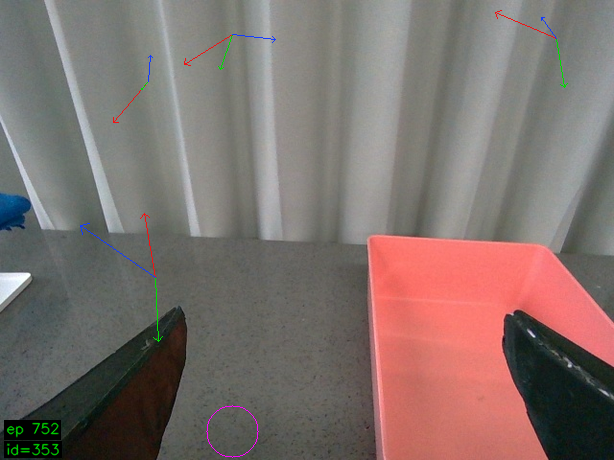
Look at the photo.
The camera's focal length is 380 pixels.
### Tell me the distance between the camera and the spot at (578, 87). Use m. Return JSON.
{"value_m": 0.552}

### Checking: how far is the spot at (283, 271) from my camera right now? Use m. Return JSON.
{"value_m": 0.643}

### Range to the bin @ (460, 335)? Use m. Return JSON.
{"value_m": 0.506}

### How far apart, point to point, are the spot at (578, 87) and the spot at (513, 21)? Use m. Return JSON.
{"value_m": 0.150}

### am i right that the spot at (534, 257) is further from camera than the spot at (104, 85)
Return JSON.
{"value": false}

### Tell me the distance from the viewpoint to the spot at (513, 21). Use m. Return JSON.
{"value_m": 0.498}

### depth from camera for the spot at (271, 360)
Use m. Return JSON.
{"value_m": 0.474}

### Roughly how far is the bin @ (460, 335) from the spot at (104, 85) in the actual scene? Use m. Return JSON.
{"value_m": 0.660}

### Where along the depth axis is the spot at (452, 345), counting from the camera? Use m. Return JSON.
{"value_m": 0.490}

